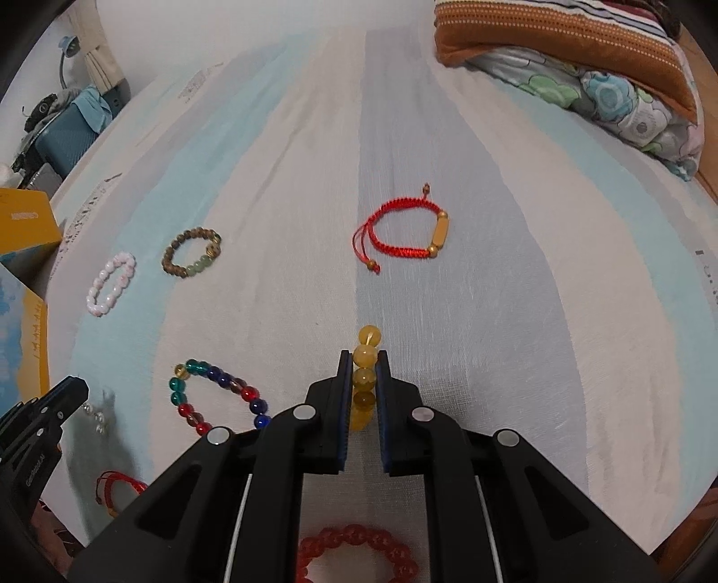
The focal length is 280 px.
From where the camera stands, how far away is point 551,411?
132 millimetres

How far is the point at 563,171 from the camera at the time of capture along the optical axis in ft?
0.831

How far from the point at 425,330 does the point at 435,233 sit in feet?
0.238

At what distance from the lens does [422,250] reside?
0.608ft

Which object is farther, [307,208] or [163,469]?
[307,208]

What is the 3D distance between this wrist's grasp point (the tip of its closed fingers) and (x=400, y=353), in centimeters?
3.3

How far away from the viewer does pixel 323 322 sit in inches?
6.60

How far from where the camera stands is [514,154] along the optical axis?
267mm

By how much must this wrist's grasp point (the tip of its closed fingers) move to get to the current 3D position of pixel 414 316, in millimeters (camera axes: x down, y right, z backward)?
(-22, 28, -38)

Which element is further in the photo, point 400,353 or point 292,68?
point 292,68

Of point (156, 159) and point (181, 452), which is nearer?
point (181, 452)

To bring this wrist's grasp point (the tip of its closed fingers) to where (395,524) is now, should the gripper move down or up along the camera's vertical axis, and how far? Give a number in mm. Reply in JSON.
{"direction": "down", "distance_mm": 88}

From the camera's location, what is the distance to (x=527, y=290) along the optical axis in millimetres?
173

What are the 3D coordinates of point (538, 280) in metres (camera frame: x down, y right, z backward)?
(-0.009, 0.127, -0.176)

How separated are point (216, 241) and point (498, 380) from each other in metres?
0.230

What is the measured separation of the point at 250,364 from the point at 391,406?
110 millimetres

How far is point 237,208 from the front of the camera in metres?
0.230

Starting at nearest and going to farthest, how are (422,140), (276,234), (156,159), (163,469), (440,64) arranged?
1. (163,469)
2. (276,234)
3. (422,140)
4. (156,159)
5. (440,64)

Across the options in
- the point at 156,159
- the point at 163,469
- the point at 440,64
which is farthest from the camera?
the point at 440,64

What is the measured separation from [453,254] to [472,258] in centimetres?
1.4

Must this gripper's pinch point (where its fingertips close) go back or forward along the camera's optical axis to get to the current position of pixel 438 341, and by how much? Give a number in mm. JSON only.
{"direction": "forward", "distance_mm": 30}

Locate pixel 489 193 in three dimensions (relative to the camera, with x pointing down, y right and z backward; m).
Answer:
(-0.092, 0.113, -0.226)

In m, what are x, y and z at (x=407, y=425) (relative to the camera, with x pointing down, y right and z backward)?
(0.038, 0.012, -0.073)

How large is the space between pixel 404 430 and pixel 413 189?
0.672ft

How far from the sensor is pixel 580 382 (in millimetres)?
137

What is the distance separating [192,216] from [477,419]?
298mm

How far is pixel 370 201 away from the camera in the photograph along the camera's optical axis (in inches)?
8.69
